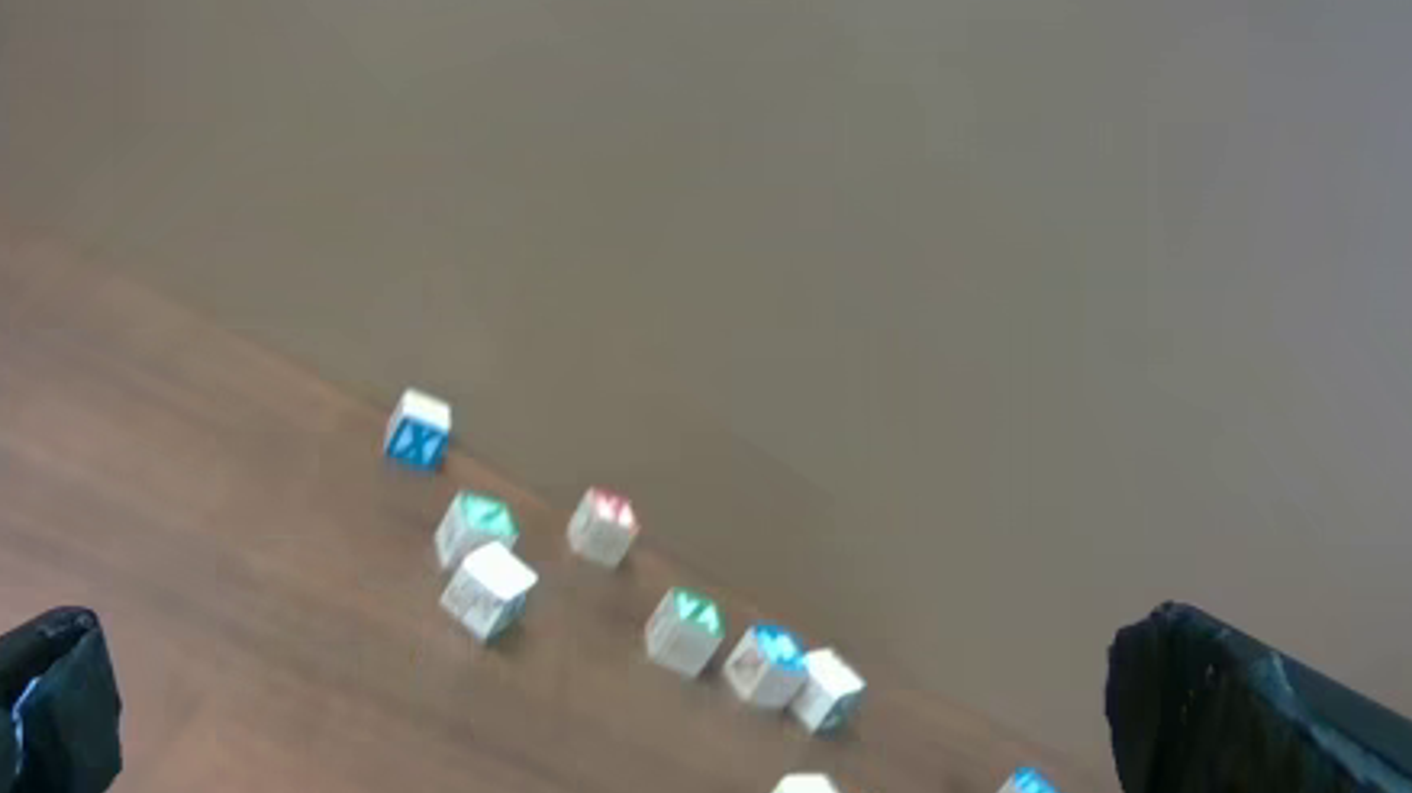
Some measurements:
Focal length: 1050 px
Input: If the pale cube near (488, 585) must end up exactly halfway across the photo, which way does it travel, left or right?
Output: Right.
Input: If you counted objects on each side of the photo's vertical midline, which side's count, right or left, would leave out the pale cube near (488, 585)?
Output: Right.
